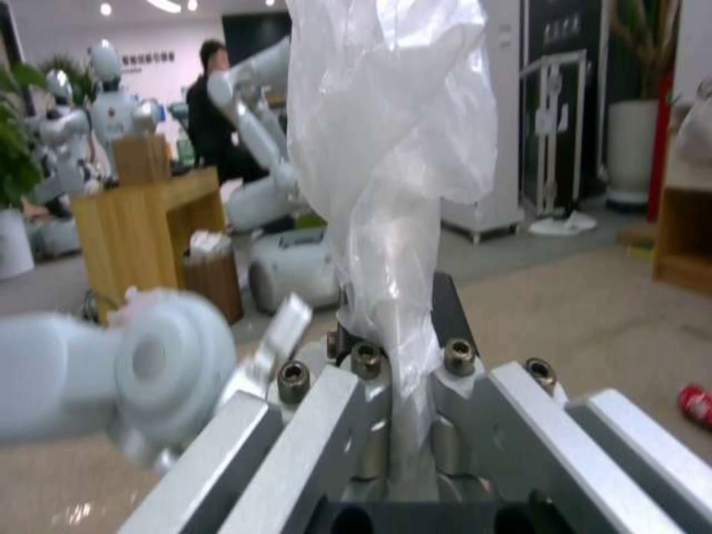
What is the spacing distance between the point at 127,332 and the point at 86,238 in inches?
61.61

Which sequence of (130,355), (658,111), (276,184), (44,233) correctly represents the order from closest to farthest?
(130,355), (276,184), (658,111), (44,233)

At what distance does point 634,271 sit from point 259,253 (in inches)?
60.90

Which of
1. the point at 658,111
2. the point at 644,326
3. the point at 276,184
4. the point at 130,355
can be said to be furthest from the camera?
the point at 658,111

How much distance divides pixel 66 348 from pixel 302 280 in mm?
1244

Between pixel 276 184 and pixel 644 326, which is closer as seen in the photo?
pixel 644 326

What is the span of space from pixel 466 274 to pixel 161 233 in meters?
1.335

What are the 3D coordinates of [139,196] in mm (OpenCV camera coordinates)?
(-884, -220, 1462)

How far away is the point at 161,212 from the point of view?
1466 millimetres

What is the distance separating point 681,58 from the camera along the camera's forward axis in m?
1.648

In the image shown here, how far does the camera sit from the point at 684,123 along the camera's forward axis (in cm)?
119.7

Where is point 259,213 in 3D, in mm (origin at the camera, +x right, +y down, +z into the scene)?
(-429, -181, 1586)

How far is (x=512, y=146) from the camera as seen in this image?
1992 millimetres

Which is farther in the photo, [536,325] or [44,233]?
[44,233]

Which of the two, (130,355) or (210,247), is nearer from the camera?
(130,355)

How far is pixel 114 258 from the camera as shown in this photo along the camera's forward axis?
1.503m

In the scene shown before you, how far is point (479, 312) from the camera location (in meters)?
1.344

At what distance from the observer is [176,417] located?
277 millimetres

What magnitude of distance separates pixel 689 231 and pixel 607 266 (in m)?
0.274

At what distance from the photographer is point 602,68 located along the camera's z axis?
7.535 ft

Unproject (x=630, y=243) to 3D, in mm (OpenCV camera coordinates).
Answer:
(1268, -89, 1667)

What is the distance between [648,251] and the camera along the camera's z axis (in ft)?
5.058

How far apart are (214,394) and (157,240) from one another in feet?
4.570
